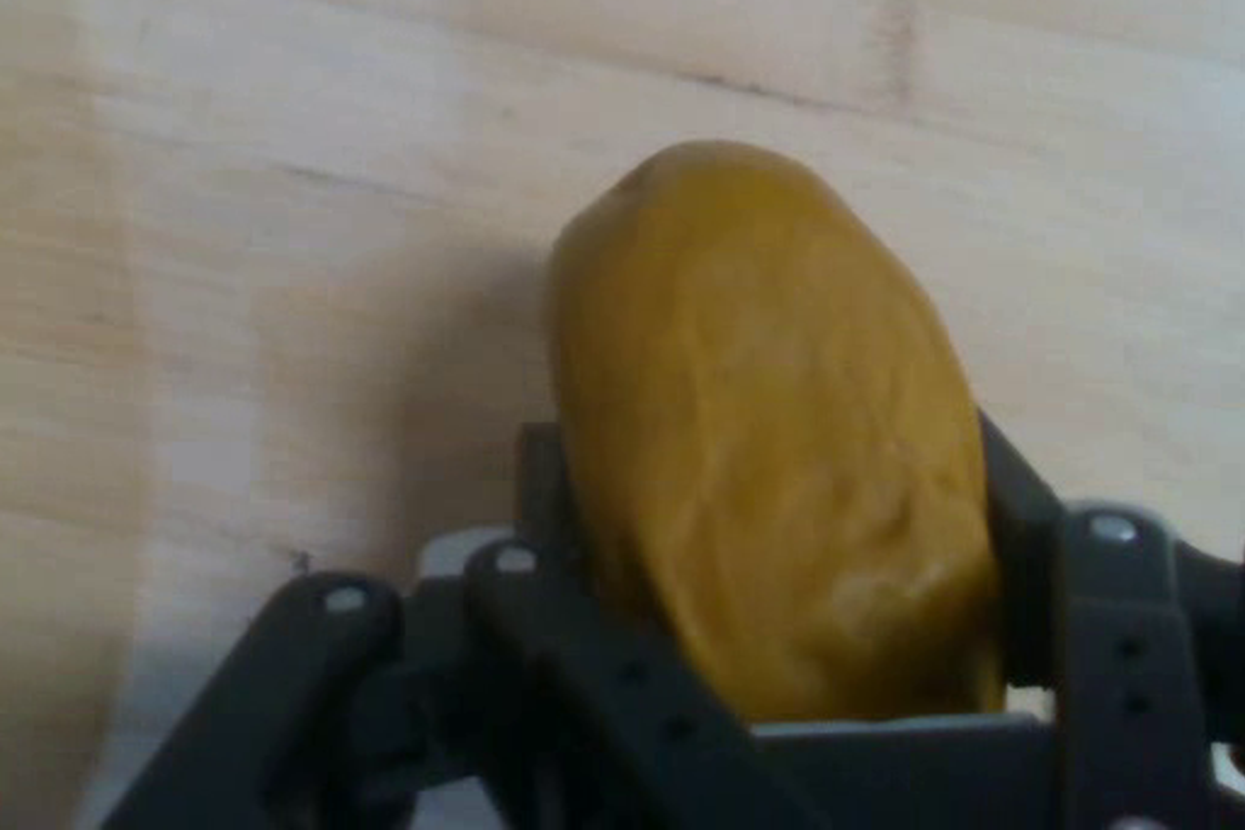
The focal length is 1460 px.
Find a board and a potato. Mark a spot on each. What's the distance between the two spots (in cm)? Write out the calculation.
Board: at (314, 32), depth ≈ 25.0 cm
Potato: at (775, 416), depth ≈ 15.1 cm
Difference across the image ≈ 8.0 cm
Depth difference = 25.0 − 15.1 = 9.9 cm
Straight-line distance = √(difference across the image² + depth difference²) = √(8.0² + 9.9²) = 12.7 cm
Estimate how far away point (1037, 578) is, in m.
0.140
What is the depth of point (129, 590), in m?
0.219
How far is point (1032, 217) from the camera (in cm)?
25.2
